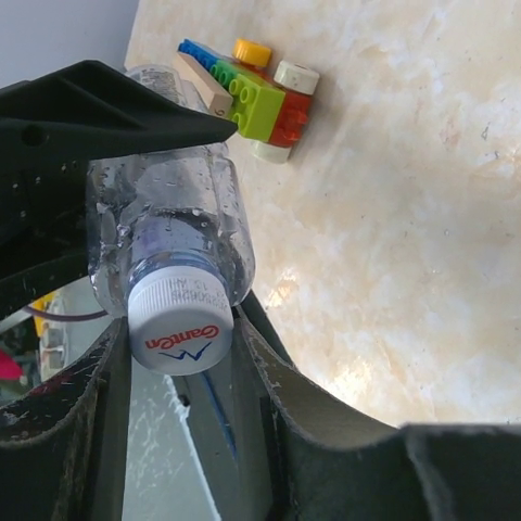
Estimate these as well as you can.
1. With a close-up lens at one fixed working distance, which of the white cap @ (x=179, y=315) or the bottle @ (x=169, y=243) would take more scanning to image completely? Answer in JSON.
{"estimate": "the bottle"}
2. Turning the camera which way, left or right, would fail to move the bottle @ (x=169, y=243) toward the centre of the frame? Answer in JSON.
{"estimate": "right"}
